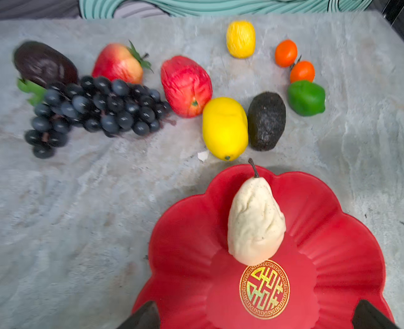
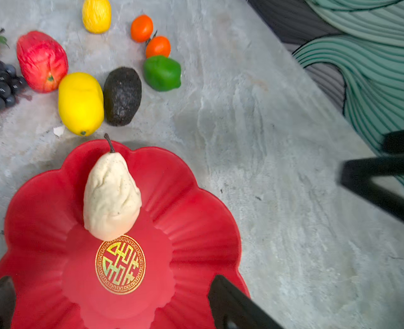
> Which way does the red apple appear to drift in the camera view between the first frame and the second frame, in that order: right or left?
left
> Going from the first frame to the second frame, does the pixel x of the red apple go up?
no
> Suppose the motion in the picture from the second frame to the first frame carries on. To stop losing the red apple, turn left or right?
right
